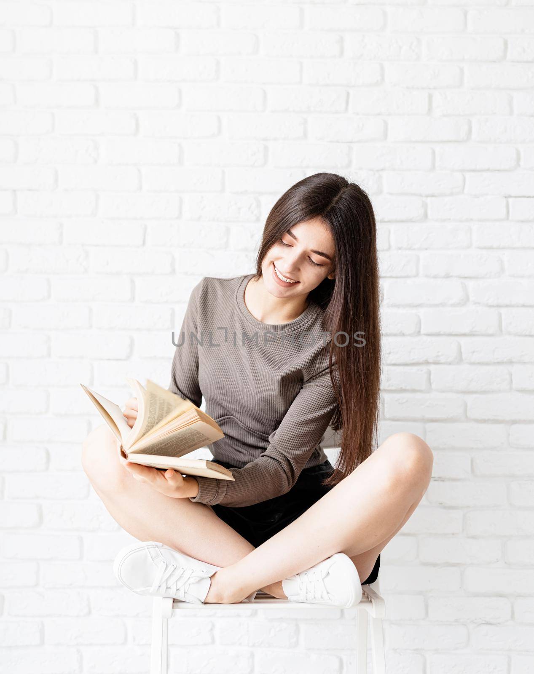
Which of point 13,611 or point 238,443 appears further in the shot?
point 13,611

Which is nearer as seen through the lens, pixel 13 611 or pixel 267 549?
pixel 267 549

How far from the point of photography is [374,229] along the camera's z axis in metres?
1.45

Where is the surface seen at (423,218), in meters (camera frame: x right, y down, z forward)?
(0.46, -0.35, 1.84)

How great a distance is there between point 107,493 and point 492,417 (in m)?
1.16

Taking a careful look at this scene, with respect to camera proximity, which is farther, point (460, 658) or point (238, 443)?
point (460, 658)

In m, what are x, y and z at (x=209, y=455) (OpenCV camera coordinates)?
(-0.17, 0.34, 1.80)

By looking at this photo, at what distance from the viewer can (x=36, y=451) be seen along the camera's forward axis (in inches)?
71.8

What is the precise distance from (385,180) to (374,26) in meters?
0.45

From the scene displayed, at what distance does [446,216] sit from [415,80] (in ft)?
1.36

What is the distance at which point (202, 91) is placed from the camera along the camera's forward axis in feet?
5.99

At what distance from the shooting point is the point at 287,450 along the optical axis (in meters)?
1.39

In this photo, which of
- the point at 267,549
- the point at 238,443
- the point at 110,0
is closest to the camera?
the point at 267,549

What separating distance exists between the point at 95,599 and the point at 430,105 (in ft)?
5.80

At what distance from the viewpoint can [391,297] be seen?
1843mm

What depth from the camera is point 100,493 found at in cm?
127

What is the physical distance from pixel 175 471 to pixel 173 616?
92 centimetres

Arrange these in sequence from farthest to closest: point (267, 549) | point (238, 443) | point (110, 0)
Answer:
point (110, 0) > point (238, 443) > point (267, 549)

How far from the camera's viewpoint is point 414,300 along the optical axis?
184 cm

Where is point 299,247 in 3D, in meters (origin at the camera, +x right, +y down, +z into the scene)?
(0.07, -0.20, 1.37)

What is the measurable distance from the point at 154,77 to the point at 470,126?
3.10 feet

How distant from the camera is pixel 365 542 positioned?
47.6 inches

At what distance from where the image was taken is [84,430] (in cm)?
183
